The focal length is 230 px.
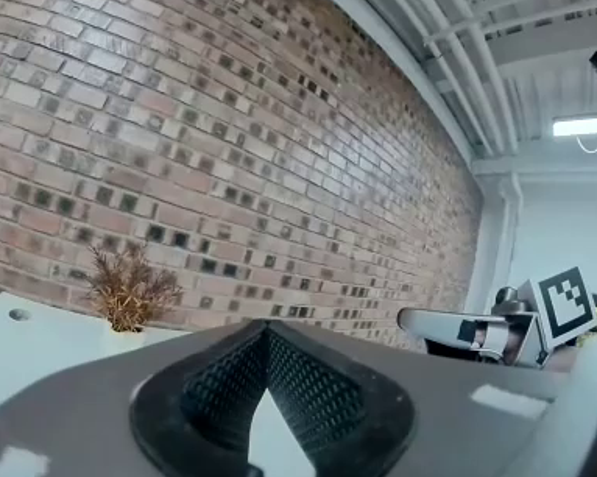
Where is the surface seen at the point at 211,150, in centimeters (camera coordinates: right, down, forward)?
(-26.5, -27.0, 65.5)

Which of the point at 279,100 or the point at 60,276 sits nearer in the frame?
the point at 60,276

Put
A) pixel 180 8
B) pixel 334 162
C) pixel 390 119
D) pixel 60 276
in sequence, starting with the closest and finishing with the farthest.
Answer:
pixel 60 276 < pixel 180 8 < pixel 334 162 < pixel 390 119

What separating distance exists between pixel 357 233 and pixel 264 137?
0.637 meters

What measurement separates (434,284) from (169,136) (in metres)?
2.099

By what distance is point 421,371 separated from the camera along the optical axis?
0.073 metres

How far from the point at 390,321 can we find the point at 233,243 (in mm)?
1207

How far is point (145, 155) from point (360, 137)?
94.0cm

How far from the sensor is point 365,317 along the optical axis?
1.290 meters

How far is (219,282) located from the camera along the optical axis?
2.427 ft

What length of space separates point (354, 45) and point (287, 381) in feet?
4.637

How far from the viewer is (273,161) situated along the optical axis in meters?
0.798

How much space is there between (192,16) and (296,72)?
1.456ft

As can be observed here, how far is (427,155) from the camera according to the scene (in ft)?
5.099

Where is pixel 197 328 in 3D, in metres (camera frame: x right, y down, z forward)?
(-0.326, 0.305, 0.716)

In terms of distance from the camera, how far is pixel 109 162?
48.3 centimetres

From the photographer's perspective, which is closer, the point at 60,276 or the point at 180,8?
the point at 60,276

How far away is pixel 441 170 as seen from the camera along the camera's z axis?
1.744 m

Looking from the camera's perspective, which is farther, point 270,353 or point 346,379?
point 270,353

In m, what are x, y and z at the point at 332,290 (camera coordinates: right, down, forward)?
(0.158, 0.240, 1.083)

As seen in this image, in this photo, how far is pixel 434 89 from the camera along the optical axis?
1.585m

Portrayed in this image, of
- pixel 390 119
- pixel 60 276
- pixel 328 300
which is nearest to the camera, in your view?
pixel 60 276

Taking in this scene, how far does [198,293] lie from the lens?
2.303ft
